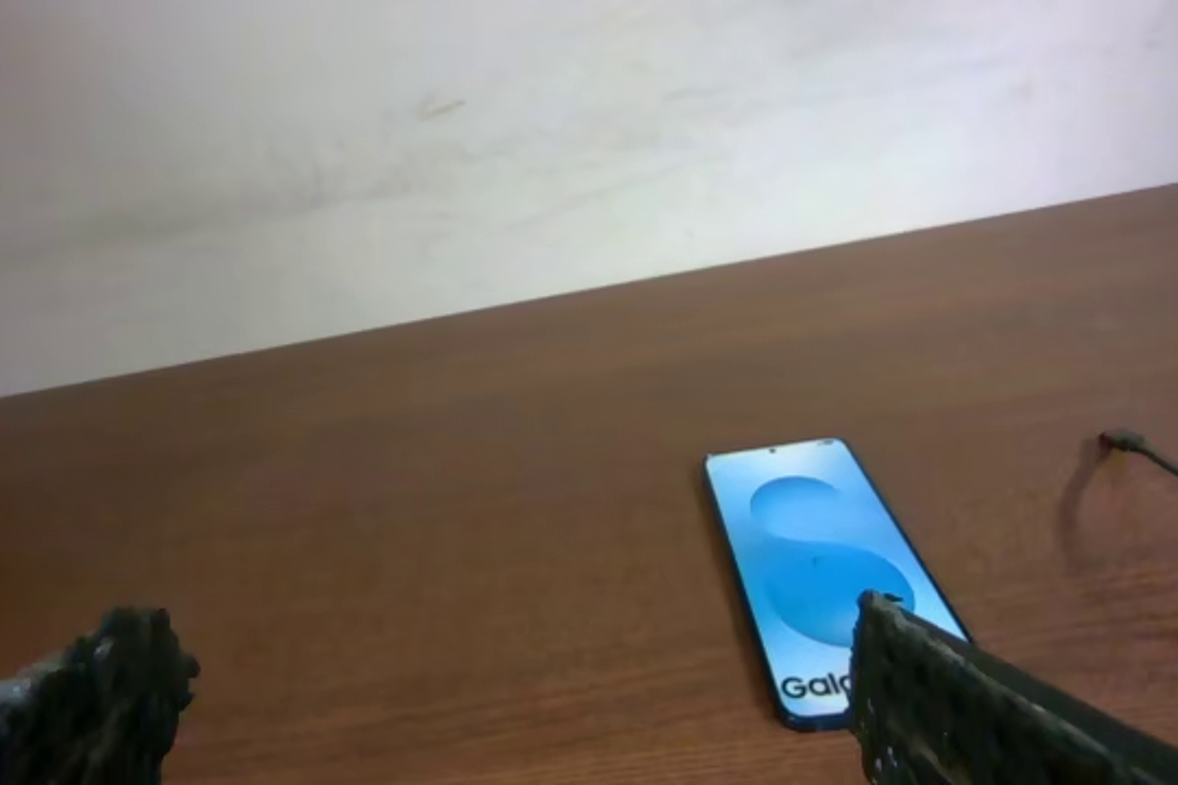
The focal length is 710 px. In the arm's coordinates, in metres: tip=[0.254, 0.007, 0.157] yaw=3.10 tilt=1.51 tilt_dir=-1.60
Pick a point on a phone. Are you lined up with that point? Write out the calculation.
Phone: pixel (816, 541)
Spot straight below the gripper: below the image
Offset right in the image ≈ 0.108 m
Offset up in the image ≈ 0.179 m
Image right, in the arm's axes = (cos(yaw), sin(yaw)) = (cos(3.10), sin(3.10)) = (-0.999, 0.042)
Image up, in the arm's axes = (-sin(yaw), cos(yaw)) = (-0.042, -0.999)
Move = offset right × image right + offset up × image up = 0.108 × (-0.999, 0.042) + 0.179 × (-0.042, -0.999) = (-0.115, -0.174) m
Goal = tip + move = (0.254, 0.007) + (-0.115, -0.174) = (0.139, -0.167) m
Distance to move = √((-0.115)² + (-0.174)²) = 0.209 m
Lined up (within 0.02 m)? 0.209 ≥ 0.02, so no
